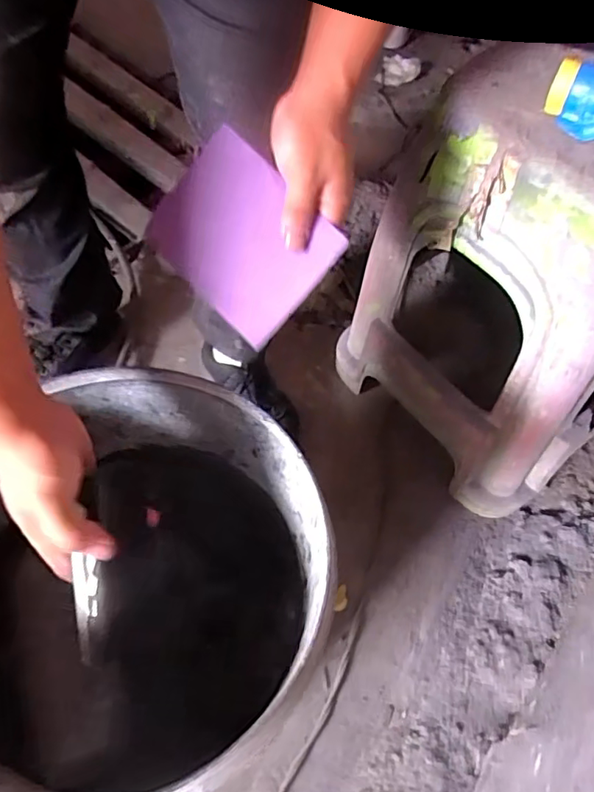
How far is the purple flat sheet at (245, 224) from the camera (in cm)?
44.1
